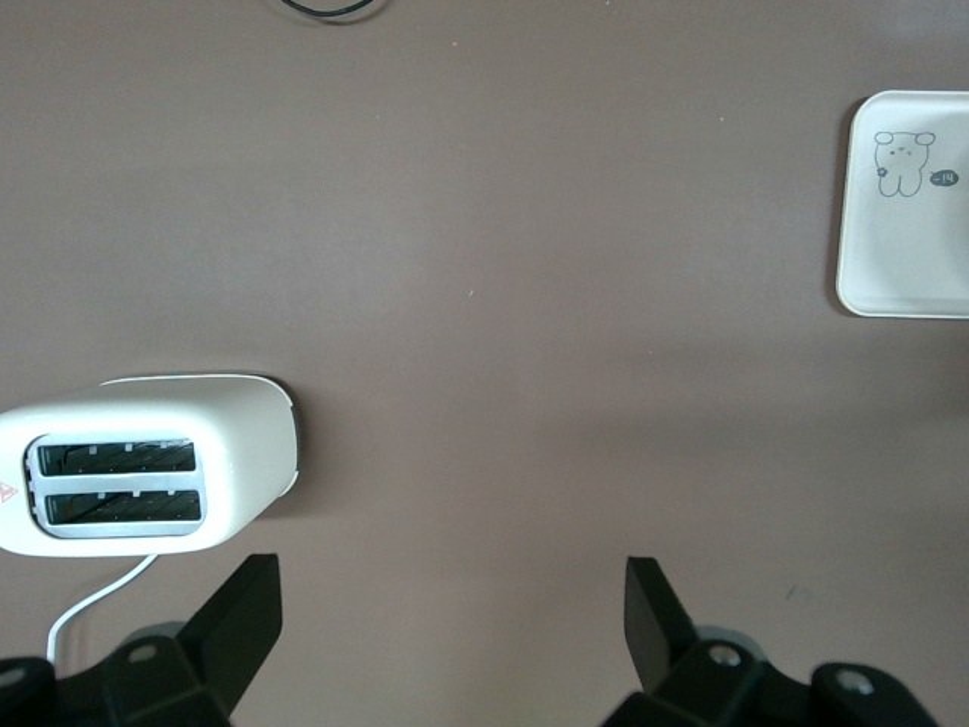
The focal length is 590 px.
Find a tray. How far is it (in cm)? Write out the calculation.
Position in the image: (909, 227)
Opposite edges: (902, 91), (902, 317)
Size in pixels = 317 − 91 = 226 px
Physical size ≈ 22.5 cm
Depth = focal length × physical size / size in pixels = 590 × 22.5 / 226 = 58.7 cm
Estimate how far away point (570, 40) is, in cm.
57.7
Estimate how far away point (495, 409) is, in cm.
62.0
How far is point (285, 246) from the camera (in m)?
0.601
